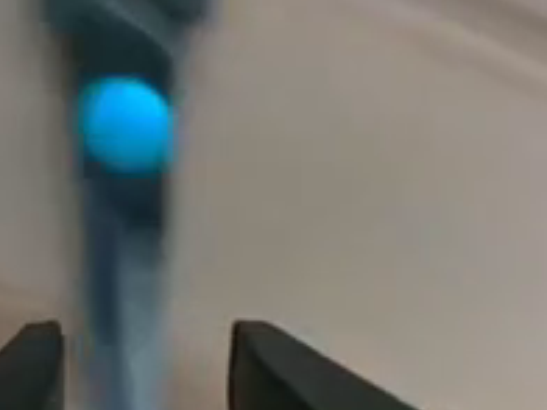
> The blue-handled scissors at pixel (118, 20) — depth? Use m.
0.104
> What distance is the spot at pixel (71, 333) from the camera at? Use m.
0.126
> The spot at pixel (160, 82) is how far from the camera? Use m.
0.109
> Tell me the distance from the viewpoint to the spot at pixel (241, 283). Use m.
0.127
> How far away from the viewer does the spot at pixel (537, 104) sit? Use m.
0.124
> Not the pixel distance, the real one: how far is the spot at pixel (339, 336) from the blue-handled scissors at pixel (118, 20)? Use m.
0.055
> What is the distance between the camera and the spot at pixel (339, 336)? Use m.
0.131
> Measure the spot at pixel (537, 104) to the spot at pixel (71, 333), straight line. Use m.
0.068
